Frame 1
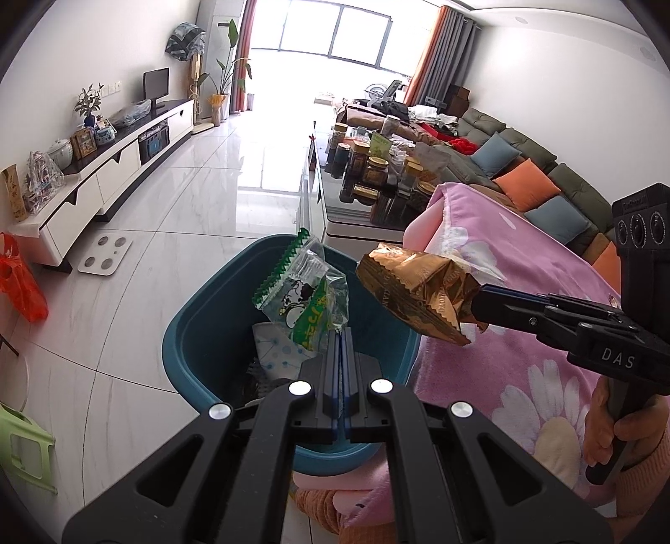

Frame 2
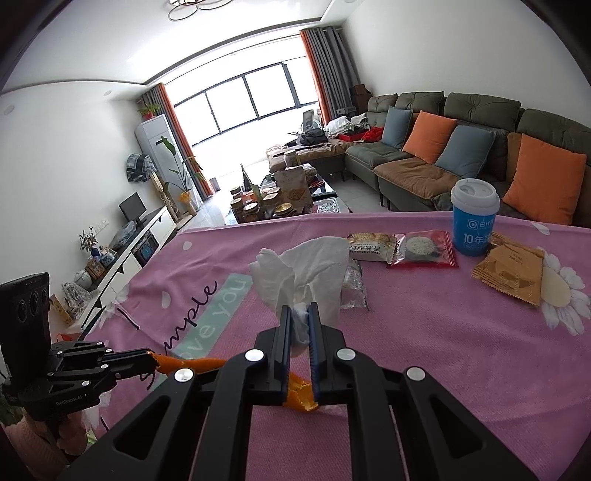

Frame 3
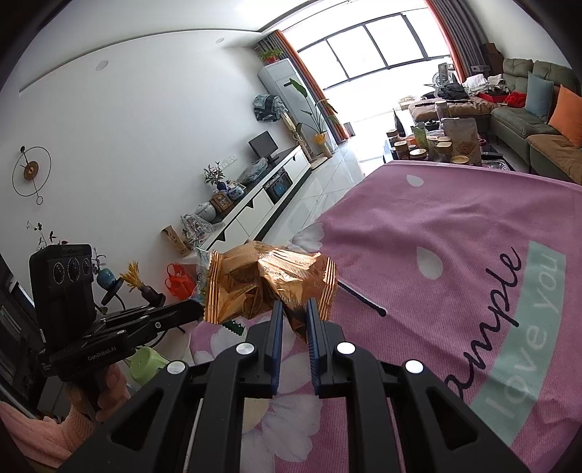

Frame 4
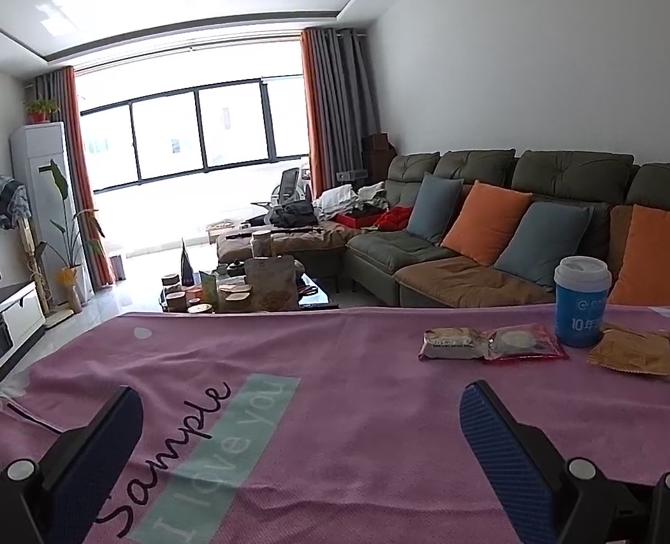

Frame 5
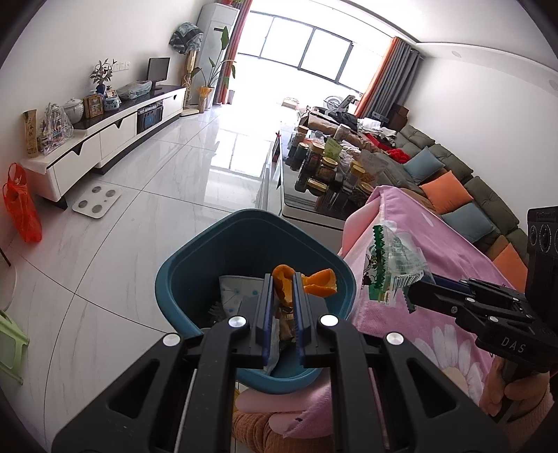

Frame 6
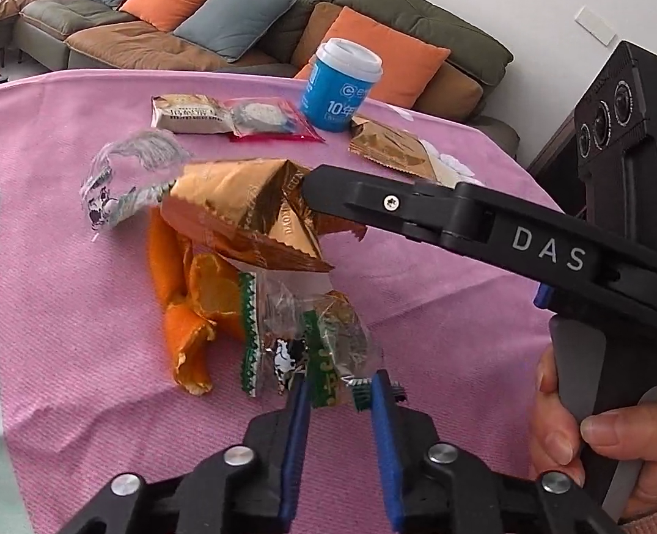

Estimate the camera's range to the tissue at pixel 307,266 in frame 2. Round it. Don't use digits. fourteen centimetres
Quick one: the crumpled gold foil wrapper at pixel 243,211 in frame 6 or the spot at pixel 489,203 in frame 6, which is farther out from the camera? the crumpled gold foil wrapper at pixel 243,211 in frame 6
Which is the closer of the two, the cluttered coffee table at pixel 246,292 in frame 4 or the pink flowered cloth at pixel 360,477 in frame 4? the pink flowered cloth
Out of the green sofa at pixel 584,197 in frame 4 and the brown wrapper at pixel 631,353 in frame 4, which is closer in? the brown wrapper
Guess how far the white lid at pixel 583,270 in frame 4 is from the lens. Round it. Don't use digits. thirty-one centimetres
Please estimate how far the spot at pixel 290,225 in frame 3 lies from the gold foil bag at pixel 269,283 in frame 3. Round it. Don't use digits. one hundred eighty-nine centimetres
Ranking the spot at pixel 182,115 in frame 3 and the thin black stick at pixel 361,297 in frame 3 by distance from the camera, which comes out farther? the spot at pixel 182,115 in frame 3
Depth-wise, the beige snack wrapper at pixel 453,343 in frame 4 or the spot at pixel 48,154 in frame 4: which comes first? the beige snack wrapper at pixel 453,343 in frame 4
